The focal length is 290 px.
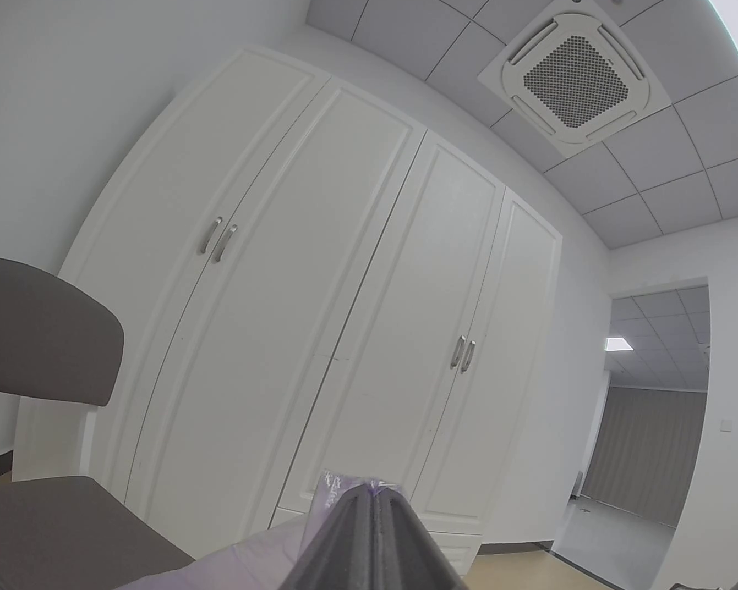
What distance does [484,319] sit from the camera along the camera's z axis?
94.5 cm

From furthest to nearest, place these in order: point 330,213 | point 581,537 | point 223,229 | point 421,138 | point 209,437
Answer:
point 581,537 → point 421,138 → point 330,213 → point 223,229 → point 209,437

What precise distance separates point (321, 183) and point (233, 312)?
0.445 m

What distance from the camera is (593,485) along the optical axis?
173.10 inches

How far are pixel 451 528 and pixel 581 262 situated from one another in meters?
2.394

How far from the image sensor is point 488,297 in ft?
3.176

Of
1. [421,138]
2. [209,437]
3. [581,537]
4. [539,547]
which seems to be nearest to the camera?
[209,437]

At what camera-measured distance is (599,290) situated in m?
2.229

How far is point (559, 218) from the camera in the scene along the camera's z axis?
2156 mm

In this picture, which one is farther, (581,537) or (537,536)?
(581,537)

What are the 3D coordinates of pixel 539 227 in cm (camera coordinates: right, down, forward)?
(73.7, -31.6, 114.5)

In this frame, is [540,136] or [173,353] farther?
[540,136]

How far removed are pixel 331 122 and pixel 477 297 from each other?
76.1 centimetres

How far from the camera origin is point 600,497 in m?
4.174

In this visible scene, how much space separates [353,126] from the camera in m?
0.911

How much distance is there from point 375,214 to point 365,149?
238 mm

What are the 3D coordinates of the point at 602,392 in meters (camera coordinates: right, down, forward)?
(5.101, 1.897, 4.834)

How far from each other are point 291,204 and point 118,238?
19.04 inches

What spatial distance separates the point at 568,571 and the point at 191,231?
291.5 centimetres

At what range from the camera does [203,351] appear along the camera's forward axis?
637mm

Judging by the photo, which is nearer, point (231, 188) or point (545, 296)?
point (231, 188)

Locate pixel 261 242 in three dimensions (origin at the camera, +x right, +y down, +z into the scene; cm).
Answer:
(-28.3, -14.4, 73.9)

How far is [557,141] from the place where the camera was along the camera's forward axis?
1.795m
